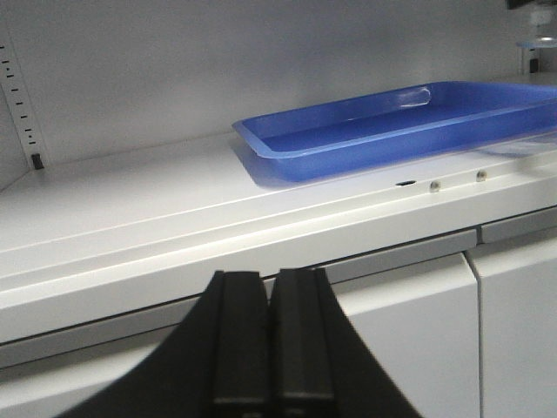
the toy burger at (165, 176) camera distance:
no toy burger visible
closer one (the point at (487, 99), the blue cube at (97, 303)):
not in frame
